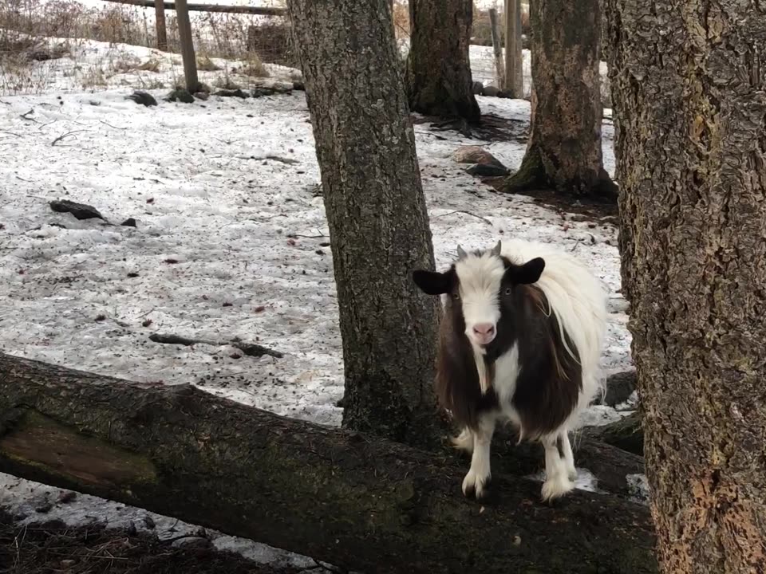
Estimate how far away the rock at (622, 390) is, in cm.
521.5
